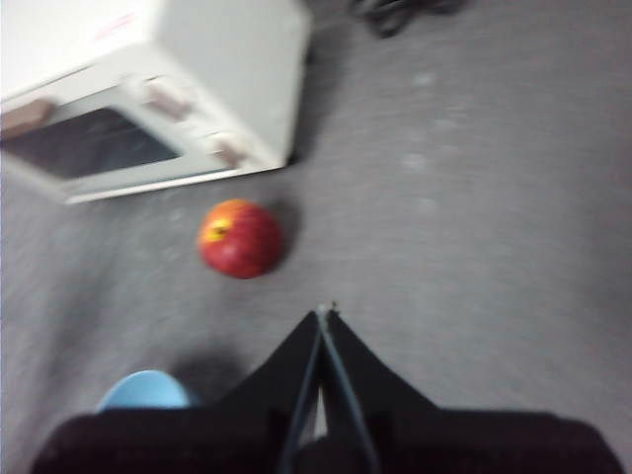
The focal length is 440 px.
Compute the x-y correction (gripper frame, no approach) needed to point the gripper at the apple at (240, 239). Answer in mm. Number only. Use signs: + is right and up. -72, -72
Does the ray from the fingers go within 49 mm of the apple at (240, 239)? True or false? false
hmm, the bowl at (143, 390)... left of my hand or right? left
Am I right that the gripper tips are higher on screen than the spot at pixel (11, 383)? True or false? true
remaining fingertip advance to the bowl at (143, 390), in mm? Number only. 213
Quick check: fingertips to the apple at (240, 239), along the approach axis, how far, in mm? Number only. 247
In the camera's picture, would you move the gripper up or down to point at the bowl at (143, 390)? down
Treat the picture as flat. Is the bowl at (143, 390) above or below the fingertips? below
